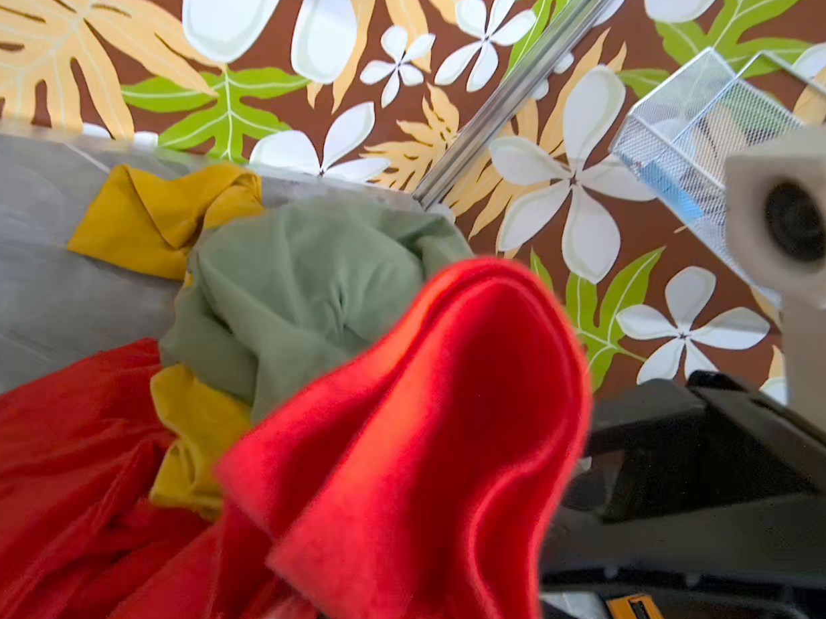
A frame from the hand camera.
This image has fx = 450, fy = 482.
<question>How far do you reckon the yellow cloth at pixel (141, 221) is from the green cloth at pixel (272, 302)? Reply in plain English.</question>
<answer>About 0.217 m.</answer>
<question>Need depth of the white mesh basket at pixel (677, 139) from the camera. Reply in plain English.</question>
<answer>About 0.536 m.</answer>
